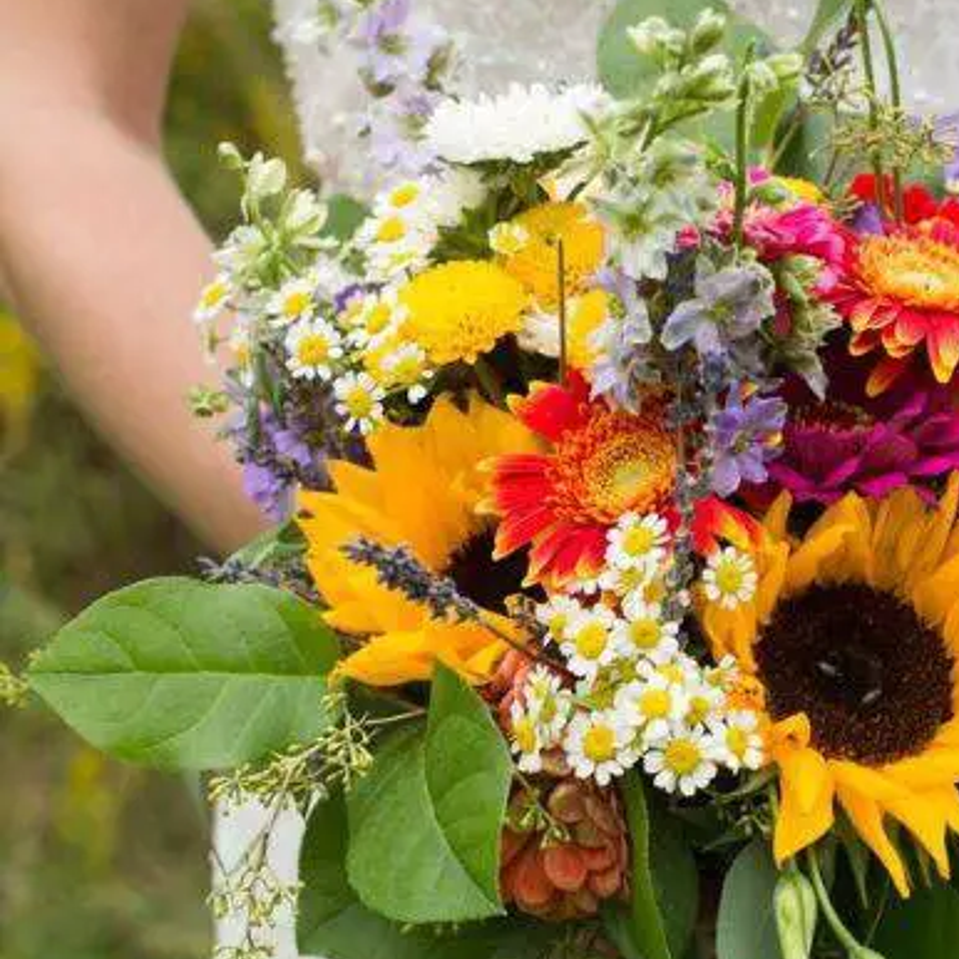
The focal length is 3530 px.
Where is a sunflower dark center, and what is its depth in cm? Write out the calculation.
Location: (855, 672)
Endpoints: (771, 617), (940, 726)
Apparent size = √((940 − 771)² + (726 − 617)²) = 201 px
Actual size ≈ 6.6 cm
Depth = focal length × actual size ÷ apparent size = 3530 × 6.6 ÷ 201 = 115.9 cm
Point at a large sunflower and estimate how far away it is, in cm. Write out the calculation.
Location: (893, 669)
Endpoints: (888, 500), (903, 893)
Apparent size = √((903 − 888)² + (893 − 500)²) = 393 px
Actual size ≈ 12.7 cm
Depth = focal length × actual size ÷ apparent size = 3530 × 12.7 ÷ 393 = 114.1 cm
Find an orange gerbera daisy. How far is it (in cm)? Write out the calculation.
Location: (590, 483)
Endpoints: (488, 470), (754, 525)
Apparent size = √((754 − 488)² + (525 − 470)²) = 272 px
Actual size ≈ 8.7 cm
Depth = focal length × actual size ÷ apparent size = 3530 × 8.7 ÷ 272 = 112.9 cm
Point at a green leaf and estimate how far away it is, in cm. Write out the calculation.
Location: (190, 674)
Endpoints: (31, 677), (329, 672)
Apparent size = √((329 − 31)² + (677 − 672)²) = 298 px
Actual size ≈ 9.7 cm
Depth = focal length × actual size ÷ apparent size = 3530 × 9.7 ÷ 298 = 114.9 cm
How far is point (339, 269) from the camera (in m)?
1.22
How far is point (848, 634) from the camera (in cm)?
116.2
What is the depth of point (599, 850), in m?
1.12
